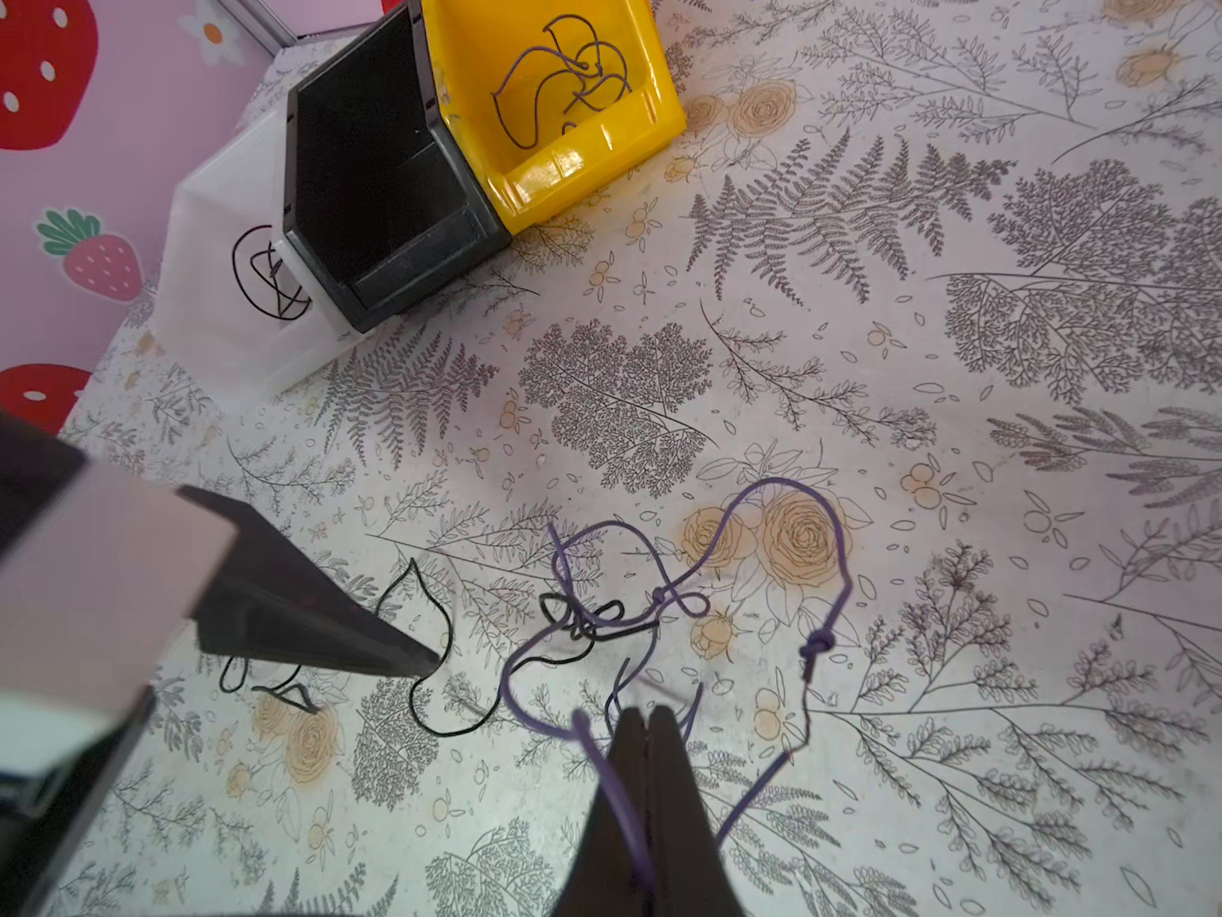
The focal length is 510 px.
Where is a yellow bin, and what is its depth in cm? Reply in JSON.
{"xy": [557, 93], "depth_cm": 37.6}
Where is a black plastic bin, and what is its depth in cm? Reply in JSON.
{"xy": [393, 221], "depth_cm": 40.8}
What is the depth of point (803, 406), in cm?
24.1
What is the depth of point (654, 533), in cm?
24.9
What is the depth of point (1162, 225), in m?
0.208
